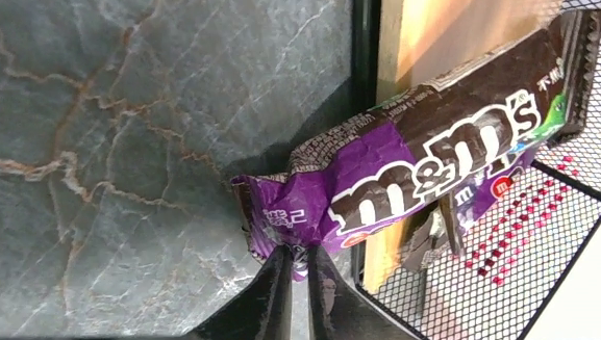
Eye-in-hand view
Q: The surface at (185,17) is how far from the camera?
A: 0.093 meters
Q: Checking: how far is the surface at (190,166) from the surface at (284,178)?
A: 0.029 meters
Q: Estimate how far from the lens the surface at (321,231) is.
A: 0.132 meters
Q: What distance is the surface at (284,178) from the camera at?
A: 0.132 meters
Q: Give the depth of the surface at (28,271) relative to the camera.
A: 0.095 meters
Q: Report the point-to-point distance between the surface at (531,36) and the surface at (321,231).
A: 0.096 meters
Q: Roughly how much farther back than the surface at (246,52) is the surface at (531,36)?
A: 0.040 meters
